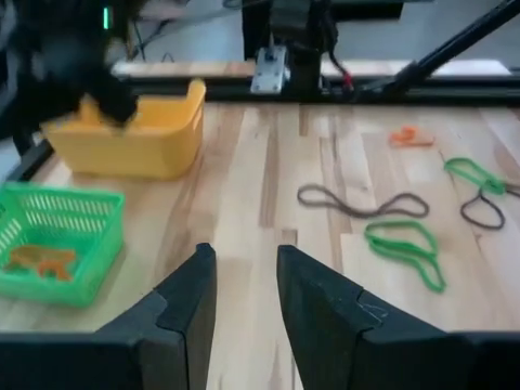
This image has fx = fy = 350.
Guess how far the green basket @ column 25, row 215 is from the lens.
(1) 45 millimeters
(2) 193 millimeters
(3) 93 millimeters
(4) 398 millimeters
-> 4
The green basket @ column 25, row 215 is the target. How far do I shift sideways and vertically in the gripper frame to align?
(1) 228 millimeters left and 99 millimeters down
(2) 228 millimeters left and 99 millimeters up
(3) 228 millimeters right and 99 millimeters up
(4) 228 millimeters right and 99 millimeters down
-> 1
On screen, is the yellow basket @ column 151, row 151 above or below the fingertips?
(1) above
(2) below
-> 1
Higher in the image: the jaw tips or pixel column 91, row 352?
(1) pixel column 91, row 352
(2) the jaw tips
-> 2
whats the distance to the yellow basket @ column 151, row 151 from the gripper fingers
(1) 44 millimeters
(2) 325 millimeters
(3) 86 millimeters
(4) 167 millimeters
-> 2
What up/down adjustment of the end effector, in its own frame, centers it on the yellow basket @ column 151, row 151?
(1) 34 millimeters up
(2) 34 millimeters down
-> 2
